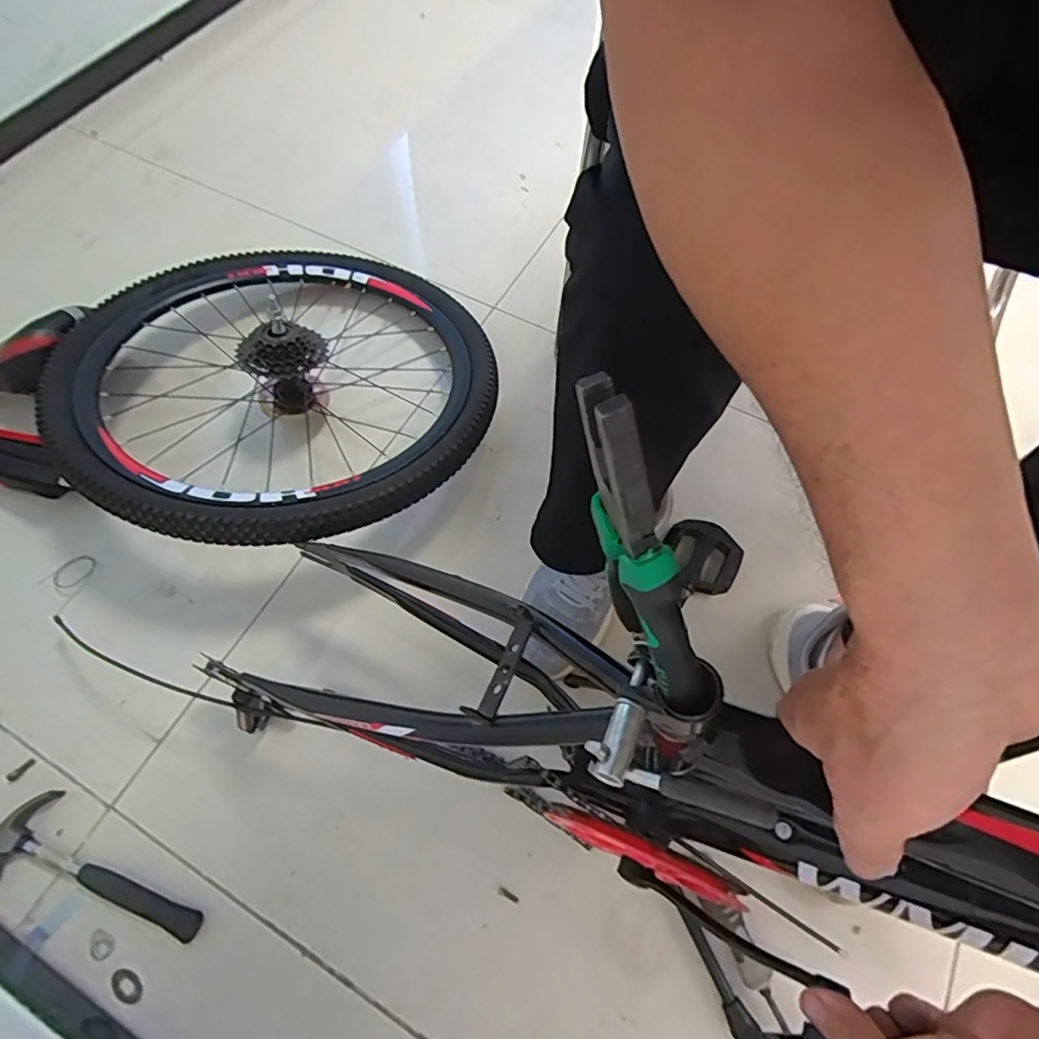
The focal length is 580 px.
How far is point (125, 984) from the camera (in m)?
0.531
